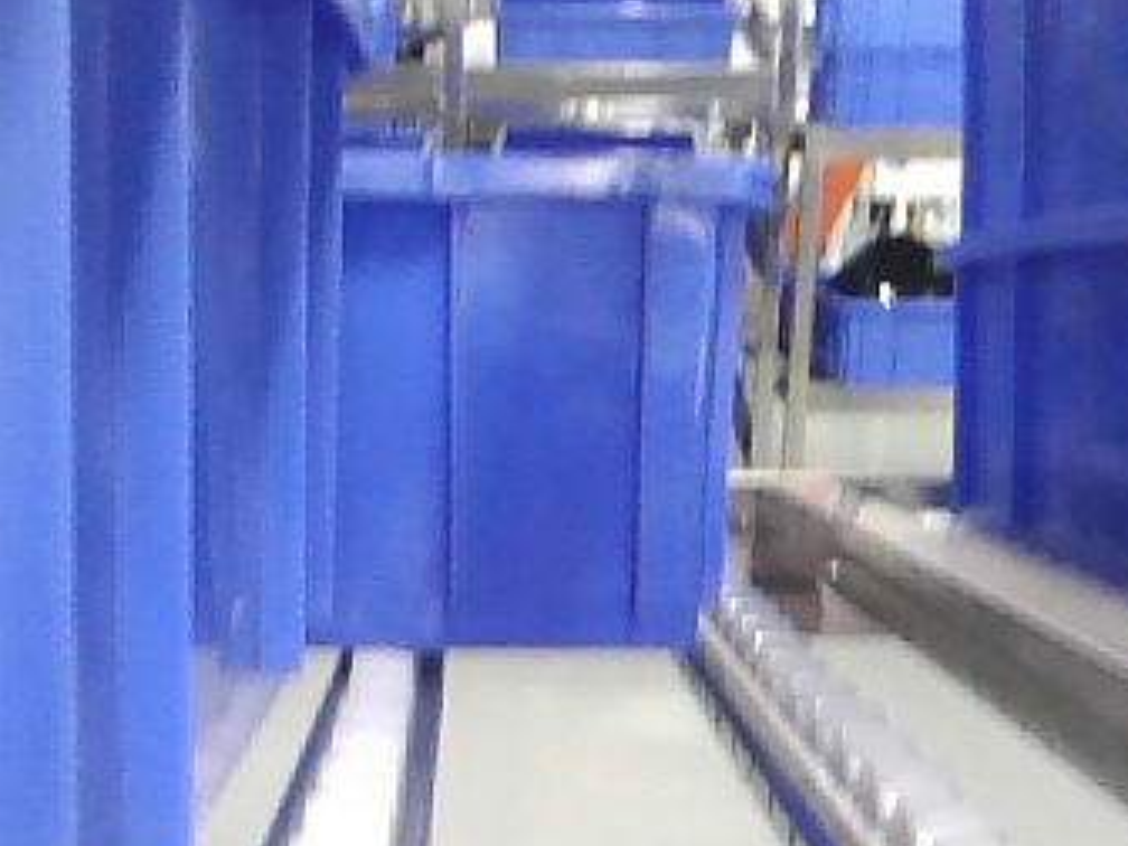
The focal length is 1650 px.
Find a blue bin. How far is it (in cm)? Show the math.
Pixel: (542, 303)
Edges: (525, 641), (558, 155)
Size in pixels = sqrt((558 - 525)^2 + (641 - 155)^2) = 487 px
True size: about 17.3 cm
Depth = focal length * true size / size in pixels = 1650 * 17.3 / 487 = 58.6 cm
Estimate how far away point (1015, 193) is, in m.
0.771
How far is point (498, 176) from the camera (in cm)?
57.4
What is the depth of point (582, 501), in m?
0.596
